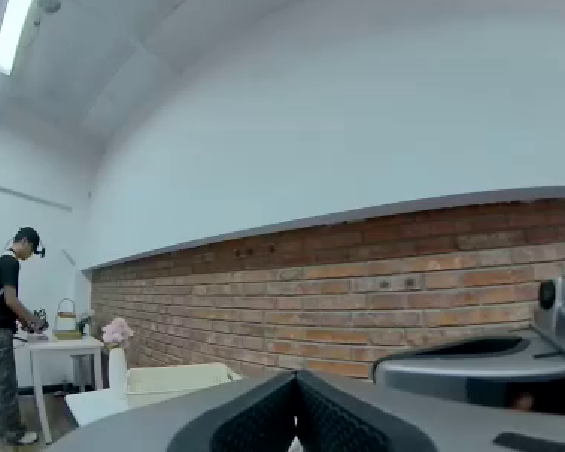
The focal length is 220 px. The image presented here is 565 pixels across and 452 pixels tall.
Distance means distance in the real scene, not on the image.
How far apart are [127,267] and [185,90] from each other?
1487mm

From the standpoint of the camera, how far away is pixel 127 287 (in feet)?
5.224

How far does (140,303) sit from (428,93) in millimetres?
1981

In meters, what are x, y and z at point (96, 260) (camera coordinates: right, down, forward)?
(-1.749, 0.252, 1.769)

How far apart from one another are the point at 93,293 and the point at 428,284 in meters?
3.066

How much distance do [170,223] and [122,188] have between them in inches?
39.22

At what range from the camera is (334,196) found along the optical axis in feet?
2.359

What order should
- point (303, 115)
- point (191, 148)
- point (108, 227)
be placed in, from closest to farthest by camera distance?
point (303, 115)
point (191, 148)
point (108, 227)

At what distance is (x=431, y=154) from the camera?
60.3 cm

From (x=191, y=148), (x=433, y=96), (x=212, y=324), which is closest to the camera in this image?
(x=433, y=96)

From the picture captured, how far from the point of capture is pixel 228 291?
1013mm

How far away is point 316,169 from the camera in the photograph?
78.5cm

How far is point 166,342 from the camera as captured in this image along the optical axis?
1.165 metres

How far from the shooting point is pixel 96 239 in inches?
74.18

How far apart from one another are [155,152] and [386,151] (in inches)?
61.10

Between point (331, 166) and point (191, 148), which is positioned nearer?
point (331, 166)

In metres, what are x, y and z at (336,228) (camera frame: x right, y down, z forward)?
(0.201, 0.008, 0.835)

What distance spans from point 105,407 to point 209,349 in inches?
21.11

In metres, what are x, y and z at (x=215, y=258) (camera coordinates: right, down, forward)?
(-0.345, 0.162, 1.120)

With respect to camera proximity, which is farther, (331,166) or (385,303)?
(331,166)

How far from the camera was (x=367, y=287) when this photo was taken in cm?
71.0

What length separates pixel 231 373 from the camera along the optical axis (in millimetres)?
674

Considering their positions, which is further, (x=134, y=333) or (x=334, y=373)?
(x=134, y=333)
